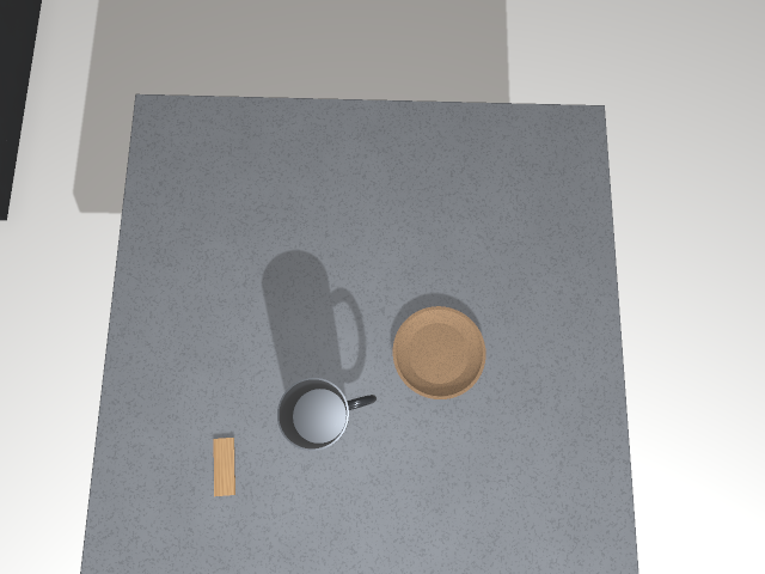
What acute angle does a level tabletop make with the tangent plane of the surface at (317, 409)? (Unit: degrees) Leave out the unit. 0
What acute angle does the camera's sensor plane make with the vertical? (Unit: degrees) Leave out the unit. 77
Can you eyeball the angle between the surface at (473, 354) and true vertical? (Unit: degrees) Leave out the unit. 67
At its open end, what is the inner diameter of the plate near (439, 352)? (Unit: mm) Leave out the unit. 123
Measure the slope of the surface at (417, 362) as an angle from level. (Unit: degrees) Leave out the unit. 1
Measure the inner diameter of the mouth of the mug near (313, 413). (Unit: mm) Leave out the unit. 83
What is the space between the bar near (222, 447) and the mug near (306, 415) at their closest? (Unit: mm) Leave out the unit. 81
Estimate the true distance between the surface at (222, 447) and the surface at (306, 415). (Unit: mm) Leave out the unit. 121
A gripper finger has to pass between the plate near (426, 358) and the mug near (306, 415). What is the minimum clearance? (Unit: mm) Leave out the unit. 55
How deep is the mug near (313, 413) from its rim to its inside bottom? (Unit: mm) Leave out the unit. 106
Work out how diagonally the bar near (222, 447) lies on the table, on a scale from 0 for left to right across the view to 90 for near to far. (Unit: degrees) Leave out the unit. 86
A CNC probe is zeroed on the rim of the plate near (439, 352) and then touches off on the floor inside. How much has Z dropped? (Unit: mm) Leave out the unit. 10
